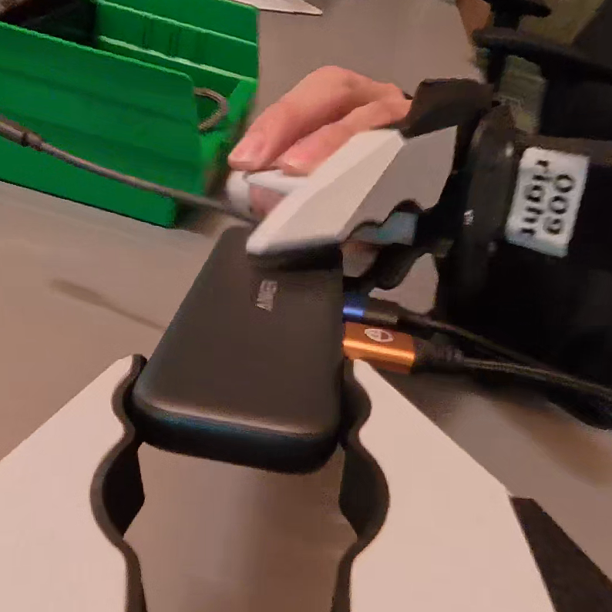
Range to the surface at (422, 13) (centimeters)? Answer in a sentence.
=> From the lens, the surface at (422, 13) is about 138.6 cm away.
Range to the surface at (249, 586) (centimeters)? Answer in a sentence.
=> From the lens, the surface at (249, 586) is about 23.0 cm away.
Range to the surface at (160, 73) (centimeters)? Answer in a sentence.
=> From the lens, the surface at (160, 73) is about 38.1 cm away.
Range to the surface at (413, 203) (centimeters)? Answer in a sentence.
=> From the lens, the surface at (413, 203) is about 22.7 cm away.
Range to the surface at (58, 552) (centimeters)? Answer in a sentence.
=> From the lens, the surface at (58, 552) is about 7.5 cm away.
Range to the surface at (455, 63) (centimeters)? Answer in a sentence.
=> From the lens, the surface at (455, 63) is about 110.5 cm away.
